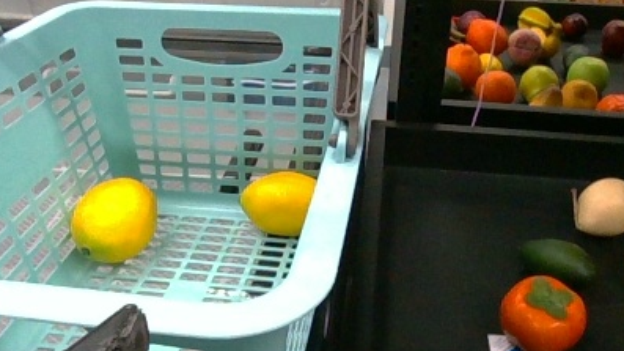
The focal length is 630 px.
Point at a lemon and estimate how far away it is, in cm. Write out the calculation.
Pixel: (113, 222)
Opposite edges: (71, 221), (156, 221)
Apparent size = 156 − 71 = 85 px
Physical size ≈ 6.5 cm
Depth = focal length × physical size ÷ apparent size = 630 × 6.5 ÷ 85 = 48.2 cm
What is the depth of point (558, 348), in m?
0.649
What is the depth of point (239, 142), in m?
0.568
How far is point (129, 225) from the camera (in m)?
0.499
